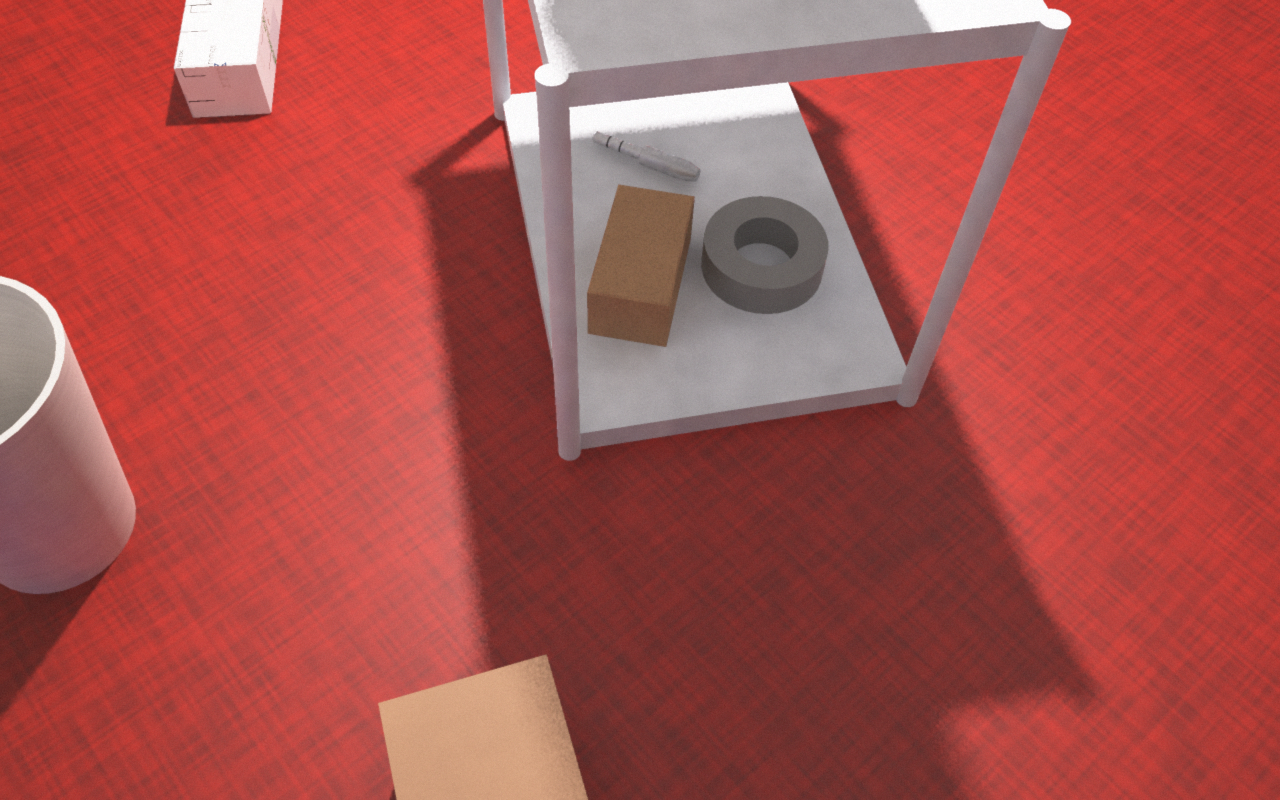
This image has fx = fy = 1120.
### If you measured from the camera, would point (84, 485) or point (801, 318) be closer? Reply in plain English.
It looks like point (84, 485) is nearer.

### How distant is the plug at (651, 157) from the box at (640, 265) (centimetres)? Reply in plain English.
approx 9.9 centimeters

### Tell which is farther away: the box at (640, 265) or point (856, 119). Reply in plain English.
Point (856, 119), it's more distant.

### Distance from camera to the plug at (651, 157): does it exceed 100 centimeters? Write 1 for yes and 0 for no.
0

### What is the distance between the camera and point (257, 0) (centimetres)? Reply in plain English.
About 64.0 centimeters from the camera.

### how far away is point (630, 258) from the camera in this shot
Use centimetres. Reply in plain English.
The depth is 52.3 centimeters.

